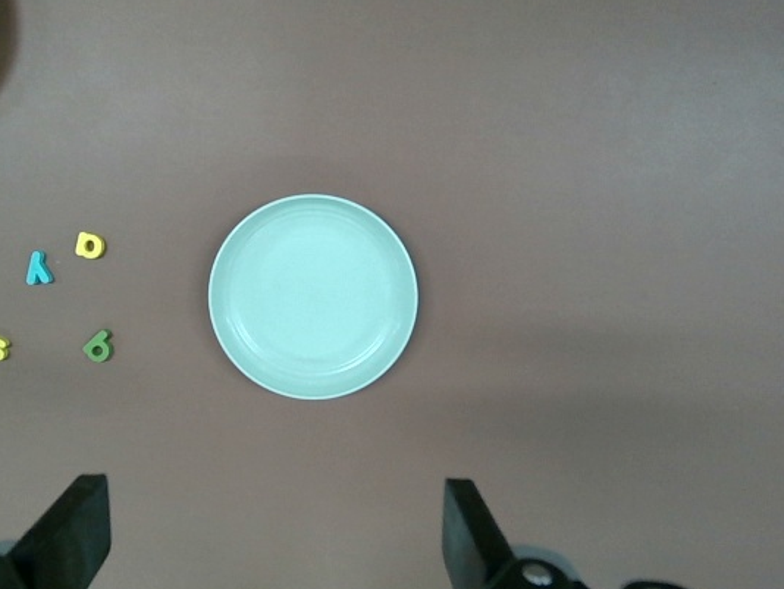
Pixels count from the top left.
To center the blue plate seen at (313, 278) on the tool axis, the gripper moves 9 millimetres to the right and 20 millimetres up.
The fingertips would come level with the blue plate after a forward move of 398 millimetres.
